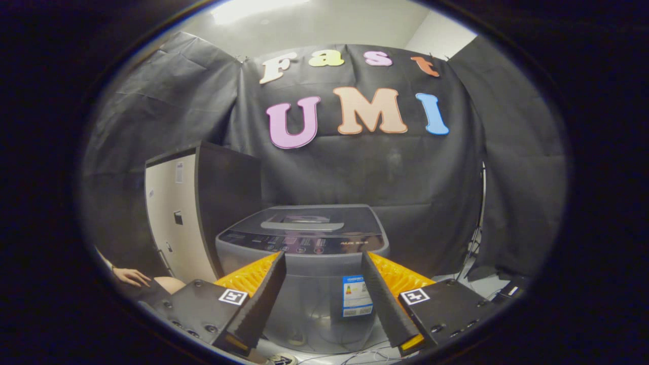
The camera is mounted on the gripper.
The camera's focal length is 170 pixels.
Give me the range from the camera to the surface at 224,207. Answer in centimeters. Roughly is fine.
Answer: 35
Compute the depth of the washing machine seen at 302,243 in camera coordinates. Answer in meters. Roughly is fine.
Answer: 0.29
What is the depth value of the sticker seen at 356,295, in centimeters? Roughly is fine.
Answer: 24
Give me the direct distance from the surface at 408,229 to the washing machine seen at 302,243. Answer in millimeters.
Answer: 599
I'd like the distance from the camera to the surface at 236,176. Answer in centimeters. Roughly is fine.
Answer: 41
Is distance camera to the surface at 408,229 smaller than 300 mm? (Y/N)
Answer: N
